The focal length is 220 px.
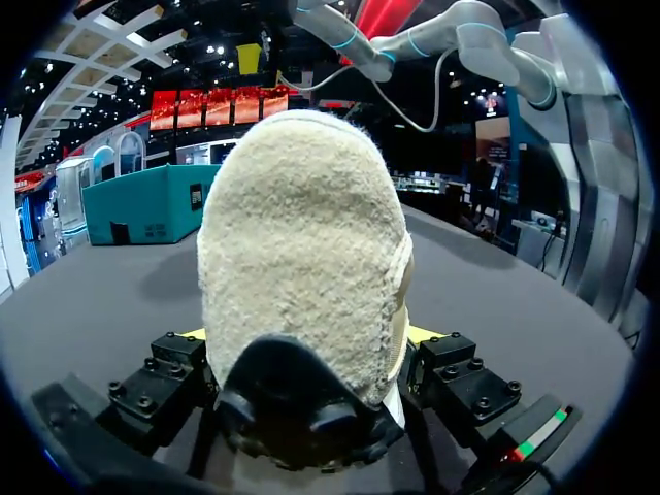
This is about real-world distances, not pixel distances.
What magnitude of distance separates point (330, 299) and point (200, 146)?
18.708 feet

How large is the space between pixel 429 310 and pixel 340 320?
150 mm

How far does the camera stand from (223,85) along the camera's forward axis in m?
3.752

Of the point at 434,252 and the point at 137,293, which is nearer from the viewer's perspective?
the point at 137,293

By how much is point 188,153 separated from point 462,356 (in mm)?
5845

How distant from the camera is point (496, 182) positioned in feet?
7.195

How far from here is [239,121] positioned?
4.233 meters

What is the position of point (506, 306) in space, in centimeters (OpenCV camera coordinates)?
(18.6, 6.1, 15.7)

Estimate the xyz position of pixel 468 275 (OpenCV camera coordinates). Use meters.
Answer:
(0.181, 0.036, 0.227)

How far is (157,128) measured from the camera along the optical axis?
374.8 cm

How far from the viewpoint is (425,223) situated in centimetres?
48.6

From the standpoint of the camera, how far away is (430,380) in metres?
0.061

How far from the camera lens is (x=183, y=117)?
3.847 metres

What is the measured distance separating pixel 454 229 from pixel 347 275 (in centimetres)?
48.9

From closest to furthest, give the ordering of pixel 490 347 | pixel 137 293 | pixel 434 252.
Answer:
pixel 490 347, pixel 137 293, pixel 434 252

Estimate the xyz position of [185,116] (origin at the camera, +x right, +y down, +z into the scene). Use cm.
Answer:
(-340.2, -322.5, 385.2)

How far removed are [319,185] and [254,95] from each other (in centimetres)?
558.6

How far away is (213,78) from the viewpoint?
11.899ft

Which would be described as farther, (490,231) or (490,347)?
(490,231)

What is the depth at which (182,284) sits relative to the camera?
0.665 feet

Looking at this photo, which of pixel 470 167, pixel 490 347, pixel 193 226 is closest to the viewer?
pixel 490 347

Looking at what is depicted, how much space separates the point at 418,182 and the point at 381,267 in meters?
2.960

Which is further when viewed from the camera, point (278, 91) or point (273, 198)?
point (278, 91)
